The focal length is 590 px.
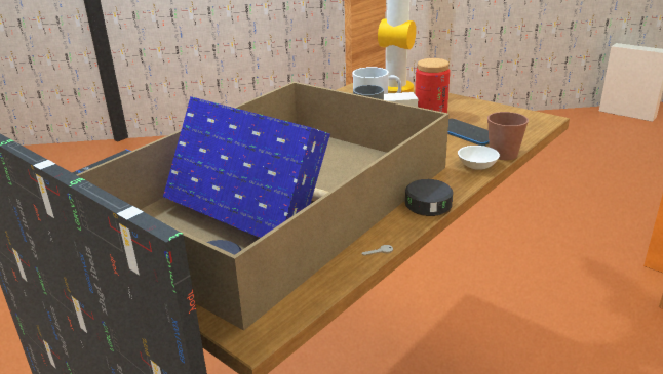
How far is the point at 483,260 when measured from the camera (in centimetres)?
243.7

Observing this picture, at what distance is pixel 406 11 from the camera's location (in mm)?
1497

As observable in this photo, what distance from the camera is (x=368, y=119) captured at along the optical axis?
4.214 ft

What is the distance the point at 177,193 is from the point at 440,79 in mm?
692

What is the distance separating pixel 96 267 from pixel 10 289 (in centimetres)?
45.5

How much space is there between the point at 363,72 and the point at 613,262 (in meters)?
1.485

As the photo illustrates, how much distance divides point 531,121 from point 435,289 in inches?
40.08

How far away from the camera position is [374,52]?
9.386 feet

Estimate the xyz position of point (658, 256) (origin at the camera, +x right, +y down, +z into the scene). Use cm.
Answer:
(126.0, 26.9, 232.1)

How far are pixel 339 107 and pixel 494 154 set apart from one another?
35.1 centimetres

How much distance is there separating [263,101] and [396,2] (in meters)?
0.456

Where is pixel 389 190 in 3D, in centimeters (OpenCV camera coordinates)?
(10.3, 0.5, 104.5)

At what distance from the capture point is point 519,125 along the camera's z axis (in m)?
1.199

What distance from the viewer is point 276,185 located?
94.4 cm

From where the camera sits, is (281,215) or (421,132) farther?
(421,132)

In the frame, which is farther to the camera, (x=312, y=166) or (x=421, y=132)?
(x=421, y=132)

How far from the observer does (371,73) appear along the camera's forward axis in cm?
154.2

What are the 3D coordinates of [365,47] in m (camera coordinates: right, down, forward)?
(0.164, -0.667, 2.798)

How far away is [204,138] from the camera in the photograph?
3.416 ft

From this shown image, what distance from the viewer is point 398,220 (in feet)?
3.429
